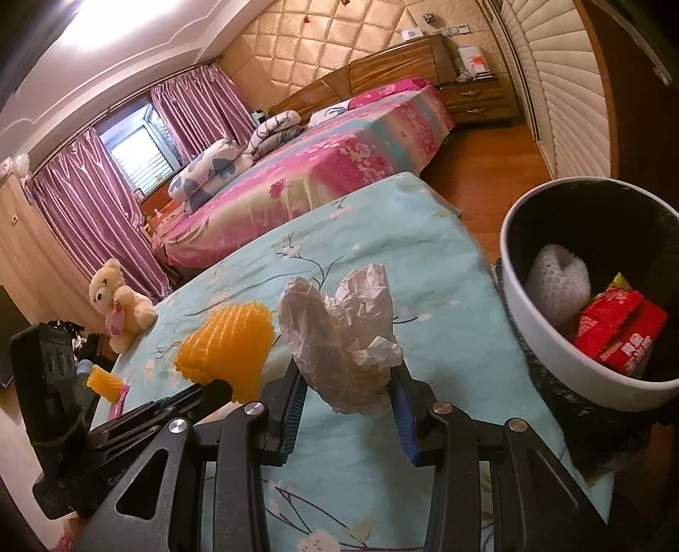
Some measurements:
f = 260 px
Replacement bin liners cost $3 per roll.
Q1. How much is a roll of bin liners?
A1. $3

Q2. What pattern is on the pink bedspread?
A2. Floral, with bands of colour

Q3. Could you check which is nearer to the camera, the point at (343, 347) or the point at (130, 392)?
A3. the point at (343, 347)

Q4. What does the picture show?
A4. A black gripper holds a crumpled white tissue over a light blue floral cloth in a bedroom, with a trash bin on the right and a bed behind.

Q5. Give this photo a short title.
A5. Tidying Up a Bedroom

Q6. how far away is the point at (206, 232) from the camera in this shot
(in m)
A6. 1.067 metres

